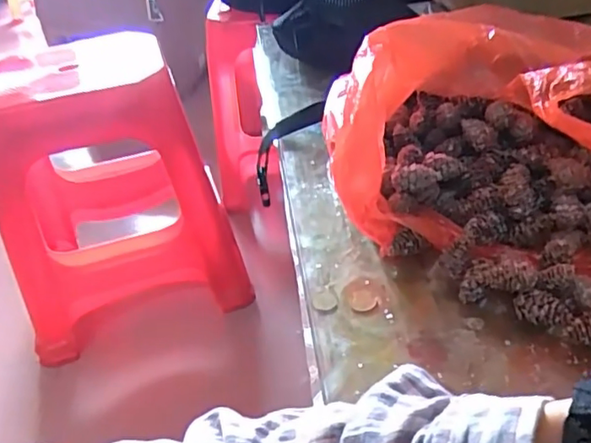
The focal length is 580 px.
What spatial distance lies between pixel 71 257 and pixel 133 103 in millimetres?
297

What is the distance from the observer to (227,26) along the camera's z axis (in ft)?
4.170

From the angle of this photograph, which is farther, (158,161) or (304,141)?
(158,161)

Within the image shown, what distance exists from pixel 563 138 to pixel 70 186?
42.10 inches

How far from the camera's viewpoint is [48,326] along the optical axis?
1.113m

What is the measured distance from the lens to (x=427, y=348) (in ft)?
1.267

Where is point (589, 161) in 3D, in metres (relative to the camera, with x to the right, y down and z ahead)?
(0.237, -0.048, 0.446)

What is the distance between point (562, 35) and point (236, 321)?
0.869 m

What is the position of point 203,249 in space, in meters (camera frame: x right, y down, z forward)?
(-0.173, 0.053, 1.127)

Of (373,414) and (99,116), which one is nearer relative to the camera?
(373,414)

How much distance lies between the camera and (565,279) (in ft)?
1.239

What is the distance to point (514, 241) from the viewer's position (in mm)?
435

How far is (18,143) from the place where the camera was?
36.15 inches

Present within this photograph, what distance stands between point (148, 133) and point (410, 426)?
804 mm

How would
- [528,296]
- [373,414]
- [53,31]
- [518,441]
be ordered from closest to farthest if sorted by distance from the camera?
[518,441] → [373,414] → [528,296] → [53,31]

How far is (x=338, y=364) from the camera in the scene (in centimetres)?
38.6

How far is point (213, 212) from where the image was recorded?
45.47 inches

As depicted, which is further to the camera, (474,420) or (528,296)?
(528,296)

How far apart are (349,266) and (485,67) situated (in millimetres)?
204

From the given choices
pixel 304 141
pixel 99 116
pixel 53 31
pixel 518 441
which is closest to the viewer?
pixel 518 441

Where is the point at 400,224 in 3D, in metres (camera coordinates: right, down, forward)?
(0.081, 0.003, 0.440)

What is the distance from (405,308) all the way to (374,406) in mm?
152

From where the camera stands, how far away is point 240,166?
139.8cm
